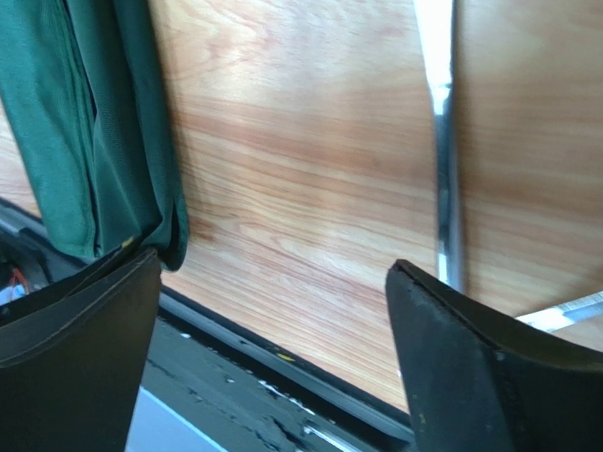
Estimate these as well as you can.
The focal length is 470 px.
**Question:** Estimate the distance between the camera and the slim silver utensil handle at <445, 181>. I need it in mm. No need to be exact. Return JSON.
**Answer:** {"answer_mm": 143}

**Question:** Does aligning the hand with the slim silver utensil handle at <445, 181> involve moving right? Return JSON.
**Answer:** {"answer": true}

